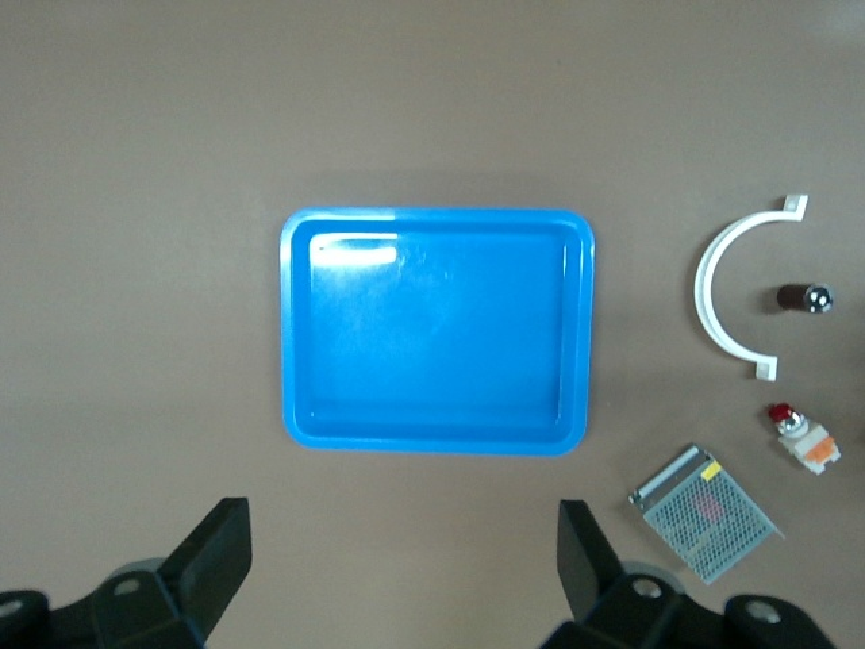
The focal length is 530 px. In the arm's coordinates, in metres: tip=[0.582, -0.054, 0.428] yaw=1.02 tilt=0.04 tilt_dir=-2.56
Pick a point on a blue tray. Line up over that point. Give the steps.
Blue tray: at (437, 323)
Going straight down, the gripper lands at: (443, 358)
Error right in the picture ≈ -0.006 m
Error up in the picture ≈ 0.040 m
Picture right, in the arm's axes = (cos(yaw), sin(yaw)) = (cos(1.02), sin(1.02)) = (0.523, 0.852)
Picture up, in the arm's axes = (-sin(yaw), cos(yaw)) = (-0.852, 0.523)
Move = error right · picture right + error up · picture up = -0.006 · (0.523, 0.852) + 0.040 · (-0.852, 0.523) = (-0.037, 0.016) m
Goal = tip + move = (0.582, -0.054) + (-0.037, 0.016) = (0.545, -0.038) m
Length of the move = √((-0.037)² + 0.016²) = 0.040 m
Lined up before moving (within 0.02 m)? 0.040 ≥ 0.02, so no
